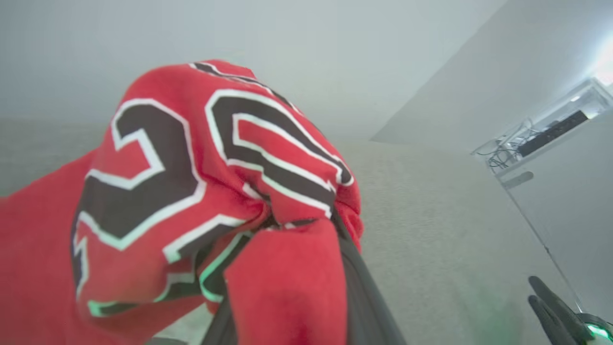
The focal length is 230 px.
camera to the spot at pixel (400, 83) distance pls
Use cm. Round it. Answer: I'd estimate 54 cm.
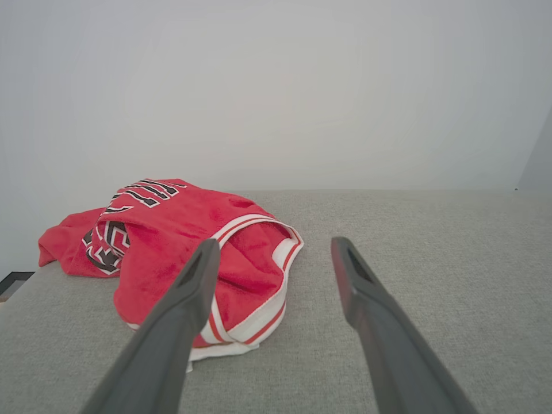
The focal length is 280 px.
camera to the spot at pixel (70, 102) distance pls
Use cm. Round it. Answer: I'd estimate 60 cm.
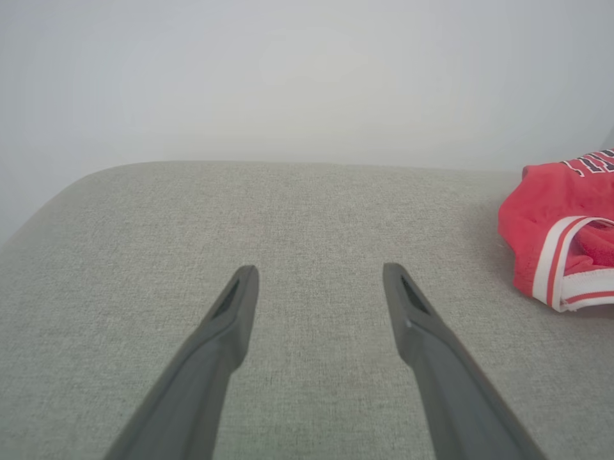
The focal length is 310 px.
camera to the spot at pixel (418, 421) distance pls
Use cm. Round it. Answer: I'd estimate 16 cm.
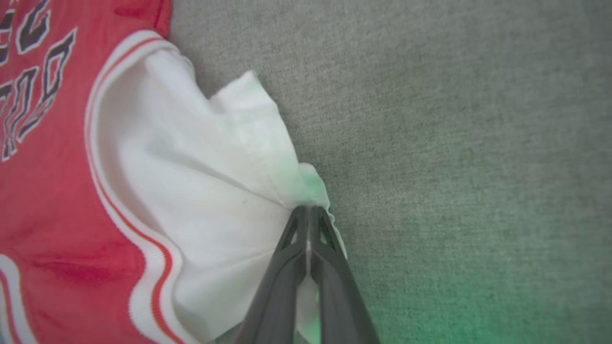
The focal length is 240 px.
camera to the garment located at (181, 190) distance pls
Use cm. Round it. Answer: I'd estimate 10 cm.
